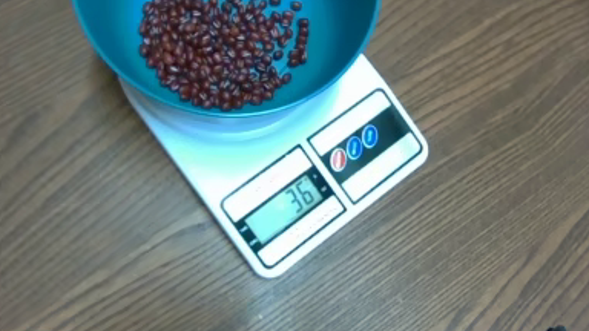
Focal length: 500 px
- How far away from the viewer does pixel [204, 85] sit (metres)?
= 0.313
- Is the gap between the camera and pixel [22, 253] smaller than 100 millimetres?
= no
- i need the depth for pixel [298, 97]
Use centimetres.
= 31.4
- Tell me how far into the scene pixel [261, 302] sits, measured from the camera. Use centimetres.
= 32.9
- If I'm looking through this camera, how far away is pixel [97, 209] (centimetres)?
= 33.0
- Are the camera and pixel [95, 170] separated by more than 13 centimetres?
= yes
